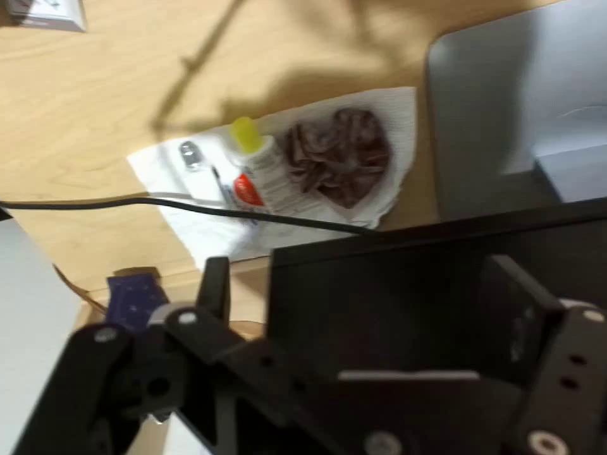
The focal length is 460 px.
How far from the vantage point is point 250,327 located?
0.611 meters

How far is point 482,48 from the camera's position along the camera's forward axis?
15.43 inches

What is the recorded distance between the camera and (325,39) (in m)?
0.387

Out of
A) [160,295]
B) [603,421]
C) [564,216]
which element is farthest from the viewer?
[160,295]

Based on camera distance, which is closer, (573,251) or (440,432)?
(440,432)

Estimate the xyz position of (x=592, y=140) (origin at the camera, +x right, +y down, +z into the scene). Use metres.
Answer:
(0.266, -0.081, 0.451)

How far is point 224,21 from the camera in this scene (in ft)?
1.227

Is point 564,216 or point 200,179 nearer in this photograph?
point 564,216

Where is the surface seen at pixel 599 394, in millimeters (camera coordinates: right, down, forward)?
(53, 30, 88)

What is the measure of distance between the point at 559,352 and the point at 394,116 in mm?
351

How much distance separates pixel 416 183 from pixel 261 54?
204 mm

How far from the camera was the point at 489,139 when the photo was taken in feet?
1.472

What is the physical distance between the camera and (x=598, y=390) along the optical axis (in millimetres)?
89

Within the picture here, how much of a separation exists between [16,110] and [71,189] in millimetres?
95

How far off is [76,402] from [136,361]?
23 mm

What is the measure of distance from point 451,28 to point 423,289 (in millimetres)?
227

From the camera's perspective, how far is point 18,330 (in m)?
0.986

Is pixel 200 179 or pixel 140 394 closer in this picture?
pixel 140 394

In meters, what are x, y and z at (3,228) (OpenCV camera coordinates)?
(-0.908, 0.003, 1.345)

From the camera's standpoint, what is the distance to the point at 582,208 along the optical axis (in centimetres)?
30.9

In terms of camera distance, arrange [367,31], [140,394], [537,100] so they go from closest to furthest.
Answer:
[140,394] < [367,31] < [537,100]

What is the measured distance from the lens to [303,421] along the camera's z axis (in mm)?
76

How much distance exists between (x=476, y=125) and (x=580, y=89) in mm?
86
